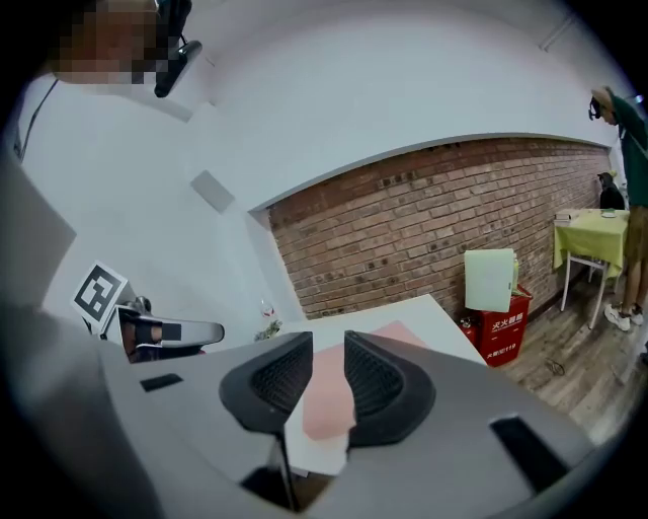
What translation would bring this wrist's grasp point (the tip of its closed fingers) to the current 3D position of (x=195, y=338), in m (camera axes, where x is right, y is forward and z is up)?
(-0.123, 0.008, -0.026)

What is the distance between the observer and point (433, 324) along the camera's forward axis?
434 mm

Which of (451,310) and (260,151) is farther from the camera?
(451,310)

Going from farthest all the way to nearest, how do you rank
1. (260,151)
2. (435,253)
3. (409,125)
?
(435,253) > (260,151) > (409,125)

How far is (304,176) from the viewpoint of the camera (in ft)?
2.268

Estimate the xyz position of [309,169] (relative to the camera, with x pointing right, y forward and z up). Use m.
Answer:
(-0.084, 0.680, 0.431)

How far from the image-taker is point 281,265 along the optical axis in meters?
0.956

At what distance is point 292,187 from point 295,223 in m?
0.239

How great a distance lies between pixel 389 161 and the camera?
0.726 meters

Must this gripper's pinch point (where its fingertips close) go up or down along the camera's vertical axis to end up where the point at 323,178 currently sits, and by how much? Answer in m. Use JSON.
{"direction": "up", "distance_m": 0.455}

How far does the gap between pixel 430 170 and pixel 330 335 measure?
0.985 meters

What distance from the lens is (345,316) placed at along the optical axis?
69.7cm

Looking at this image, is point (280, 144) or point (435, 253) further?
point (435, 253)

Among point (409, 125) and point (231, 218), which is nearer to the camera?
point (409, 125)

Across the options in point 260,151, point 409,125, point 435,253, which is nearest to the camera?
point 409,125

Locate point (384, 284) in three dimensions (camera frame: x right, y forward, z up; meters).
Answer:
(0.336, 0.857, -0.149)

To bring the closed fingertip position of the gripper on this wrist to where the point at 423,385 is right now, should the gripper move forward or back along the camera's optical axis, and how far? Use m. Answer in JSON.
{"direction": "back", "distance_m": 0.063}

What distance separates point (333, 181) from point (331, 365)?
0.847 metres

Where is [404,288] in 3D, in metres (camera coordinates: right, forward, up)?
(0.456, 0.835, -0.174)

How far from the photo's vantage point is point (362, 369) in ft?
0.267

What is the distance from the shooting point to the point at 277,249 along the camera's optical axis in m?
0.955

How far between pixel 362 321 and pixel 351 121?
93.6 centimetres

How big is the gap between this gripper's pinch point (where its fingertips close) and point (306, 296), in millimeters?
901

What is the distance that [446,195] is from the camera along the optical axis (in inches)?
27.27

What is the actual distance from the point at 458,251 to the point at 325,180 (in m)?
0.872

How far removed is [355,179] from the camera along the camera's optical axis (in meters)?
0.784

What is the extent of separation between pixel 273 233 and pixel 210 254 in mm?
404
